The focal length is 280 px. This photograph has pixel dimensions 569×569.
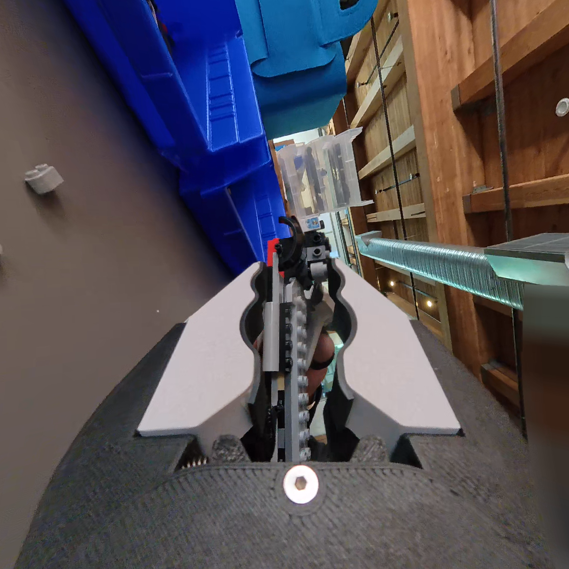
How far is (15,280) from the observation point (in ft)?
0.376

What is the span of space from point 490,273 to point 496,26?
1.969m

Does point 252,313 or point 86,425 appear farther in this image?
point 252,313

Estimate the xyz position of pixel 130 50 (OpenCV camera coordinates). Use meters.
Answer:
(-0.101, -0.155, 0.200)

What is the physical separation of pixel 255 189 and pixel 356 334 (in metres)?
0.524

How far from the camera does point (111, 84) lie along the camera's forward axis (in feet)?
0.753

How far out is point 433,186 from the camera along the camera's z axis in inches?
140.44

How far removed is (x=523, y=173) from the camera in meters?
2.883

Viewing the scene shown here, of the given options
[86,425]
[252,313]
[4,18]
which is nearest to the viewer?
[86,425]

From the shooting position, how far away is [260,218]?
523 millimetres

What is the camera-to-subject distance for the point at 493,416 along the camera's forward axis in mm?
62

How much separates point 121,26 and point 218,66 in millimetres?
203

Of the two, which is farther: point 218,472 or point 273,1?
point 273,1

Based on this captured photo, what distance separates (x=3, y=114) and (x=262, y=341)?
0.492 feet

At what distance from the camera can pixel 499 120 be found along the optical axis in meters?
2.330

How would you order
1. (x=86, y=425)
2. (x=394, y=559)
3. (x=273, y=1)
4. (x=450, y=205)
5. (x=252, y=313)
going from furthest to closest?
(x=450, y=205)
(x=273, y=1)
(x=252, y=313)
(x=86, y=425)
(x=394, y=559)

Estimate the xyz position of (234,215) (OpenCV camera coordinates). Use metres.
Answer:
(-0.054, -0.075, 0.317)

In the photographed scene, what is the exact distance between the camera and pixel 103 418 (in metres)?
0.067

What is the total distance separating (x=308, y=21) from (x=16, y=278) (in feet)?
1.804

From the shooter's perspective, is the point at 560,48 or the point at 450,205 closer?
the point at 560,48

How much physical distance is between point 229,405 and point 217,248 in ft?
1.070

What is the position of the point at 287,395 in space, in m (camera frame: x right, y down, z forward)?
(0.002, 0.053, 0.132)

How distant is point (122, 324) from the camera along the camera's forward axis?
0.552 ft
